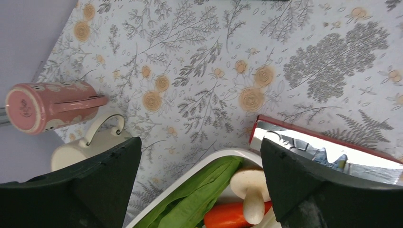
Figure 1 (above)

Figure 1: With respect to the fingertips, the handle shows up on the left side of the frame.
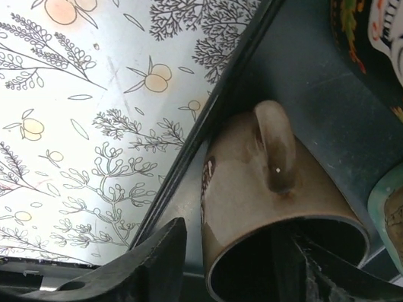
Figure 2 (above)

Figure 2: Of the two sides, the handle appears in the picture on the right.
